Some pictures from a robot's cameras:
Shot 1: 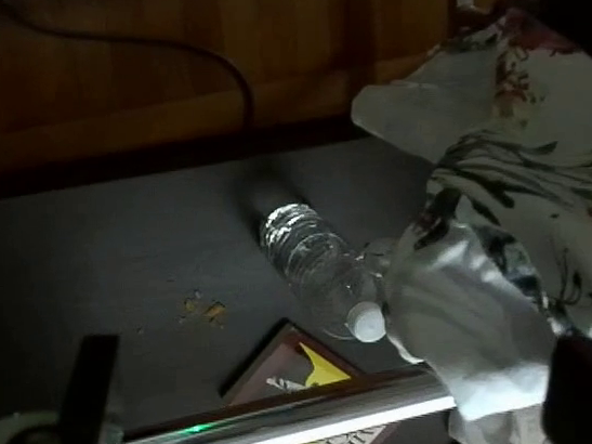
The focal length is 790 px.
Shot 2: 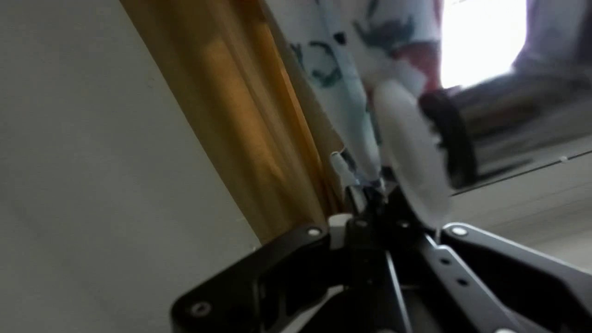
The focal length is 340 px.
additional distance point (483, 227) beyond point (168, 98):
30 centimetres
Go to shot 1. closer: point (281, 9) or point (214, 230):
Point (214, 230)
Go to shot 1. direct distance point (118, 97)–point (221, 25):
17 centimetres
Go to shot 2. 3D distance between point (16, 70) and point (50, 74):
7 centimetres
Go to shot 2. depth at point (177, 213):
98 centimetres
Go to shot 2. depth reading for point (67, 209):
93 centimetres
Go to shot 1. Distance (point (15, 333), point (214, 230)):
22 centimetres
